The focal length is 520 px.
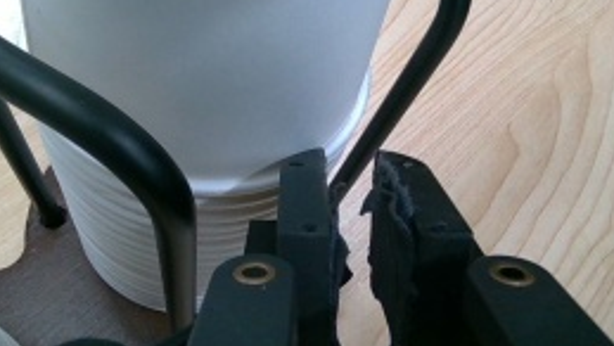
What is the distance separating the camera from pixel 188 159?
97 mm

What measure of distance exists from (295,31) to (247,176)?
0.026 meters

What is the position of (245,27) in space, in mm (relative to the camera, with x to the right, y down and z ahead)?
(-9, -22, 78)

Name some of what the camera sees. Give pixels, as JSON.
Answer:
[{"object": "black wire holder", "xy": [91, 126]}]

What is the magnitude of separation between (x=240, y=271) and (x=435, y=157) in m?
0.182

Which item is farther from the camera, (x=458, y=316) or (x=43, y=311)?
(x=43, y=311)

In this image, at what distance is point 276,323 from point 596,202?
23.5 cm

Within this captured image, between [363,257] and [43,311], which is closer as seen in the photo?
[43,311]

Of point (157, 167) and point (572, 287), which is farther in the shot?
point (572, 287)

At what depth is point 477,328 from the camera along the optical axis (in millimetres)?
67

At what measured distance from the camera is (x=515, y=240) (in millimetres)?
226

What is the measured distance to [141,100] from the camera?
87mm

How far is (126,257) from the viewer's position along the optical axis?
0.435 feet

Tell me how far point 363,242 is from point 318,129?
124mm

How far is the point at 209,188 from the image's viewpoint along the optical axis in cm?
8.8

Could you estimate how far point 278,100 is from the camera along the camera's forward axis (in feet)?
0.301

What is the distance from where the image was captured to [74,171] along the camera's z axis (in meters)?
0.110

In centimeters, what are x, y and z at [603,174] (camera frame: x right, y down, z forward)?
(14.9, 0.1, 26.0)
